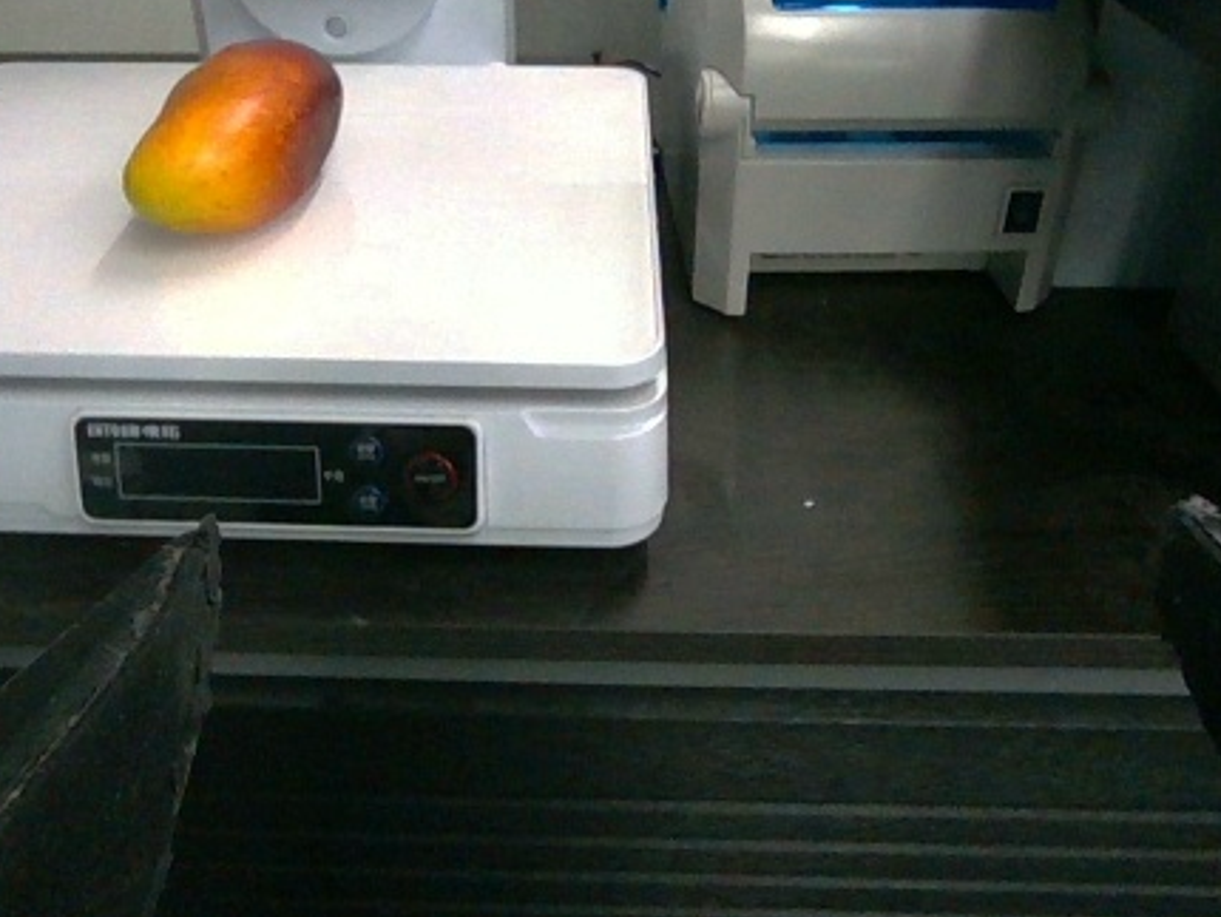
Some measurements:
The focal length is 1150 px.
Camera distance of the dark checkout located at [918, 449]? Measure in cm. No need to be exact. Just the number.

47

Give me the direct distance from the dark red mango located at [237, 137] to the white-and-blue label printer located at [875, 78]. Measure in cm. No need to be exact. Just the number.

27

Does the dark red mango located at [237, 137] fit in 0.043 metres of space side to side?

No.

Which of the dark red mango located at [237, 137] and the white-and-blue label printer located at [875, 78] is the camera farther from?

white-and-blue label printer

